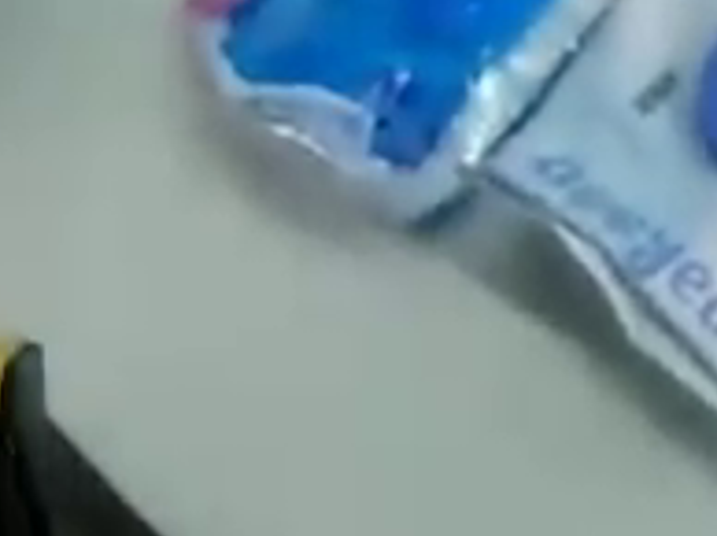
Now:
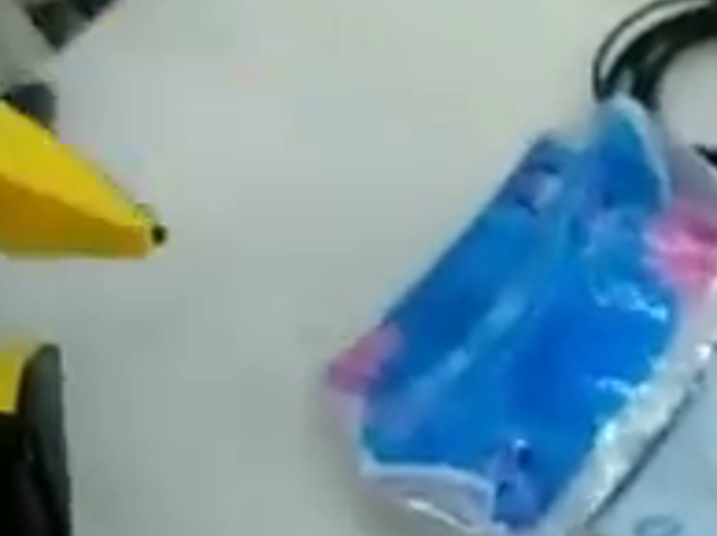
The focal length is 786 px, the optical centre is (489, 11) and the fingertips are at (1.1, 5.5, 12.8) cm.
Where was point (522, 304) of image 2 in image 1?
out of view
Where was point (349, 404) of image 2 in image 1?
[214, 25]
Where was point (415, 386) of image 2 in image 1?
out of view
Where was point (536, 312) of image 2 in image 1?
out of view
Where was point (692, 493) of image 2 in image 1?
[599, 132]
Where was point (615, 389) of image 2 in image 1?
[513, 16]
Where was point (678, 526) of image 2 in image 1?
[582, 168]
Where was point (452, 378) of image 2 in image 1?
out of view
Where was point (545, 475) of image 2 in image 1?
[431, 110]
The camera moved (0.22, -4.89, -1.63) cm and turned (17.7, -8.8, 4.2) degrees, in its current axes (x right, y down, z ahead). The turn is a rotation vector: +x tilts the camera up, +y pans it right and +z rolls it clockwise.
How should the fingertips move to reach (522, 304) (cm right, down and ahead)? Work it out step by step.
In image 1: out of view, so can't triangulate
Estimated depth ~ 21.3 cm
Right of the camera ~ 1.0 cm
Down from the camera ~ 8.4 cm
Offset = (right, down, depth) - fingertips = (1.0, 8.4, 21.3) - (1.1, 5.5, 12.8) = (-0.1, 2.9, 8.5) cm
Between the fingers? no
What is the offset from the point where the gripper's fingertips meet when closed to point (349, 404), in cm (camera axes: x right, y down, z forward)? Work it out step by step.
In image 1: (214, 25)
Lens distortion: too large to triangulate
Estimated depth ~ 22.1 cm
Right of the camera ~ -4.4 cm
Down from the camera ~ 12.3 cm
Offset = (right, down, depth) - fingertips = (-4.4, 12.3, 22.1) - (1.1, 5.5, 12.8) = (-5.5, 6.8, 9.3) cm
Between the fingers? no
